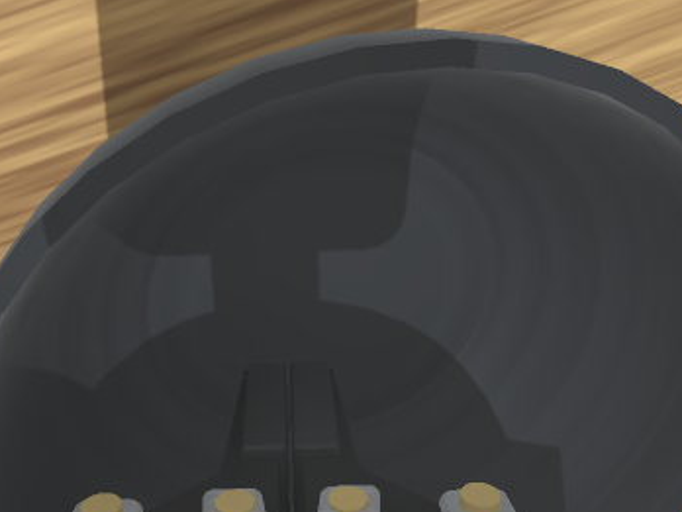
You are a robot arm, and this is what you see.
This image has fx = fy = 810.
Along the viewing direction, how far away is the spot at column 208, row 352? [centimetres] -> 14.3
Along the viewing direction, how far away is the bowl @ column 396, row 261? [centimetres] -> 14.3
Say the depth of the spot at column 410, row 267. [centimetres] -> 14.5
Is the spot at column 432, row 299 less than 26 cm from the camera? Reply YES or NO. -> YES.
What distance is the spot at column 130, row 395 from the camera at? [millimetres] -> 137
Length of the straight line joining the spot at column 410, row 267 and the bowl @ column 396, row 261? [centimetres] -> 0.3
